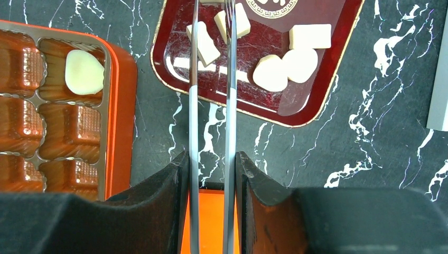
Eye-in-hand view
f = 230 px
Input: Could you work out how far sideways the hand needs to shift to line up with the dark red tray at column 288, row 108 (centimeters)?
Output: 7.5 cm right
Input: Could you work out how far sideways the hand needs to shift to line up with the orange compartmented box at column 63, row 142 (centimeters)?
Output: 12.5 cm left
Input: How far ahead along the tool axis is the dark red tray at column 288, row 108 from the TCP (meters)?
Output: Approximately 0.085 m
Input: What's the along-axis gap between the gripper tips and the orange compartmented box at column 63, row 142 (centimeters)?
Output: Approximately 3.1 cm
